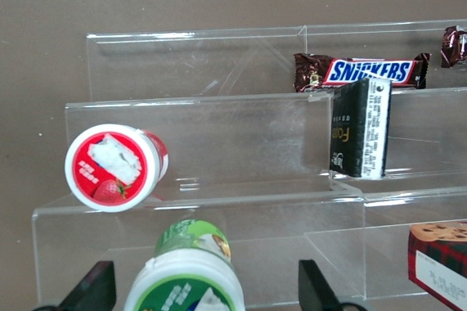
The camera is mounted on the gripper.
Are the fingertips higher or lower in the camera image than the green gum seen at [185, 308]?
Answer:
higher
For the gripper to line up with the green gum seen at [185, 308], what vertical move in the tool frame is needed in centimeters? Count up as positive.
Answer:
-0.8
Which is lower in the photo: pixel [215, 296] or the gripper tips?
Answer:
pixel [215, 296]
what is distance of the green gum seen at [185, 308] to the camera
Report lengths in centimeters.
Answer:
13.3
